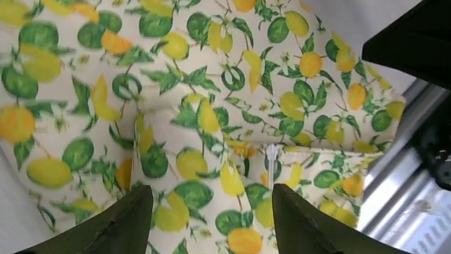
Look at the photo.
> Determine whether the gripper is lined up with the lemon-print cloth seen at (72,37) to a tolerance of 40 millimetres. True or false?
false
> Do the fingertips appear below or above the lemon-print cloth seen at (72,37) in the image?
The fingertips appear below the lemon-print cloth seen at (72,37) in the image.
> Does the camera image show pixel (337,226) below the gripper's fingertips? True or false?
True.
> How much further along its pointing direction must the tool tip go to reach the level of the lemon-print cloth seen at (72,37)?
11.4 centimetres ahead.
